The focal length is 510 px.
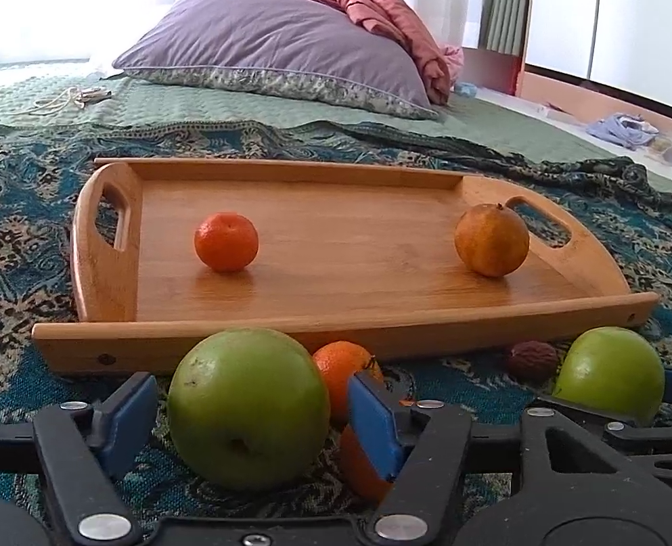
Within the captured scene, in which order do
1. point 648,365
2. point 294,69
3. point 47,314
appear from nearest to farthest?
point 648,365 → point 47,314 → point 294,69

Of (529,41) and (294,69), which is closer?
(294,69)

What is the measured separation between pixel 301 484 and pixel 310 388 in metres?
0.039

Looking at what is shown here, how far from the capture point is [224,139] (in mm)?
555

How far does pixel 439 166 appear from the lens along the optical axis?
1.915 feet

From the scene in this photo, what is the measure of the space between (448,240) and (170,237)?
20.5 centimetres

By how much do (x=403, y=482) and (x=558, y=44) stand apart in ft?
5.996

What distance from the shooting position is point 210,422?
0.147 metres

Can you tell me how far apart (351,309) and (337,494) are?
0.123m

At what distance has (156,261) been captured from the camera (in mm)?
287

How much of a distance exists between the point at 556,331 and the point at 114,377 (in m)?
0.239

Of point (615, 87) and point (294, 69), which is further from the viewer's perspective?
point (615, 87)

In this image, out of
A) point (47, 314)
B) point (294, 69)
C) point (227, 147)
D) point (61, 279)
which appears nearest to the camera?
point (47, 314)

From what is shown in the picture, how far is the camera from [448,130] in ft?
2.933

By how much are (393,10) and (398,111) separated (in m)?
0.348

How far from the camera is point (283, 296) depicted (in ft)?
0.904

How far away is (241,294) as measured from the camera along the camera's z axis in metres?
0.270

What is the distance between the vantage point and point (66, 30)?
4.519 feet

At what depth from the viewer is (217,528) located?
0.061 metres

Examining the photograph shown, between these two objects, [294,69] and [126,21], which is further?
[126,21]

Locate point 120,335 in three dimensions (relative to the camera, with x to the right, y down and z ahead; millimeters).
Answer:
(-86, 26, 191)

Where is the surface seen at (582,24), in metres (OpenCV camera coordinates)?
(0.848, -0.795, 1.385)

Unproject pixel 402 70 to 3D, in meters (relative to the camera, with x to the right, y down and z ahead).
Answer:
(0.147, -0.415, 0.984)
